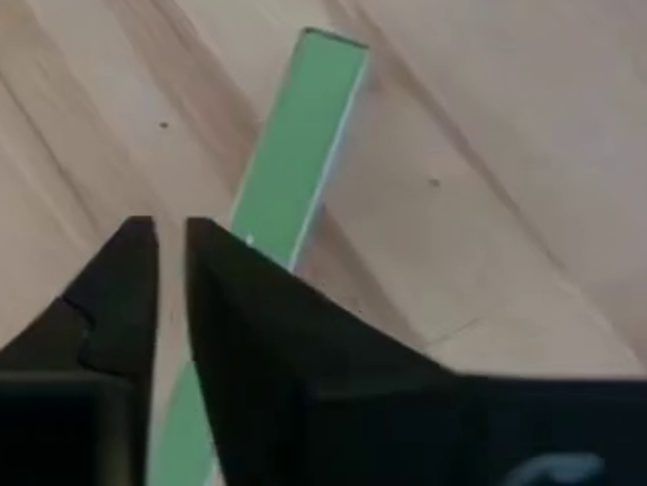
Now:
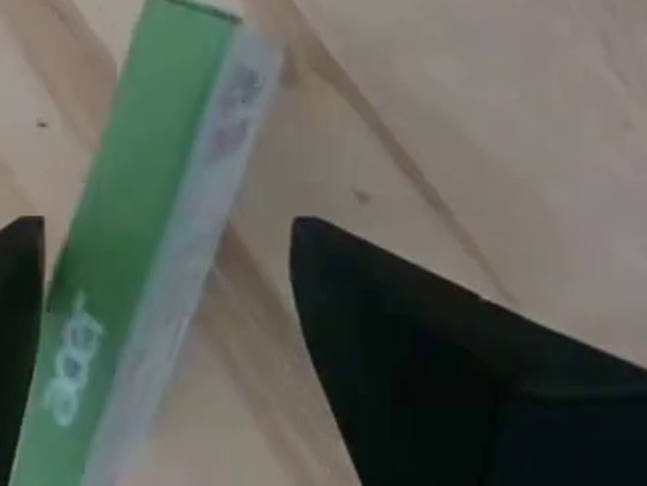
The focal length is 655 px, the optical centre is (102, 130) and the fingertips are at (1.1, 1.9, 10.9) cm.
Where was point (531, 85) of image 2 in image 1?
[569, 89]
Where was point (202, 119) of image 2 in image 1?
[338, 128]
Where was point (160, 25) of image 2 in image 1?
[311, 54]
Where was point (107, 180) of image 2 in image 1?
[259, 181]
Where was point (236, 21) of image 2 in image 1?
[366, 48]
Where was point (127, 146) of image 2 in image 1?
[280, 152]
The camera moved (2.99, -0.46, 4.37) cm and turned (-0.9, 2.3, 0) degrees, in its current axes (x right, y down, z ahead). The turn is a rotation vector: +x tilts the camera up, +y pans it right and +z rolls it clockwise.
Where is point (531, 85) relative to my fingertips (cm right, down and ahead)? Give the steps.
Match in image 1: (569, 89)
Lens distortion: small
Without the rotation = (569, 89) rotated by (0.9, -2.3, 0) degrees = (531, 80)
Disparity in y = 80 - 85 = -5 px, too small to triangulate
Depth ≈ 15.3 cm
Right of the camera = (x - centre x) * depth / focal length = (531 - 102) * 15.3 / 655 = 10.0 cm
Down from the camera = (y - centre y) * depth / focal length = (85 - 130) * 15.3 / 655 = -1.1 cm
Offset = (right, down, depth) - fingertips = (10.0, -1.1, 15.3) - (1.1, 1.9, 10.9) = (8.9, -3.0, 4.4) cm
Between the fingers? no
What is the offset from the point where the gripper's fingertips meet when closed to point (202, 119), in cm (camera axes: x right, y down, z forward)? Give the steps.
Match in image 1: (338, 128)
Lens distortion: small
Without the rotation = (338, 128) rotated by (0.9, -2.3, 0) degrees = (309, 118)
Disparity in x = 309 - 202 = 107 px
Pixels from centre = 309 - 102 = 207 px
Depth = (focal length * move right - pixels from centre * move ahead) / disparity = (655 * 2.99 - 207 * 4.37) / 107 = (1958.45 - 904.59) / 107 = 1053.86 / 107 = 9.8 cm
Right of the camera = (x - centre x) * depth / focal length = (202 - 102) * 9.8 / 655 = 1.5 cm
Down from the camera = (y - centre y) * depth / focal length = (119 - 130) * 9.8 / 655 = -0.2 cm
Offset = (right, down, depth) - fingertips = (1.5, -0.2, 9.8) - (1.1, 1.9, 10.9) = (0.4, -2.1, -1.1) cm
Between the fingers? no
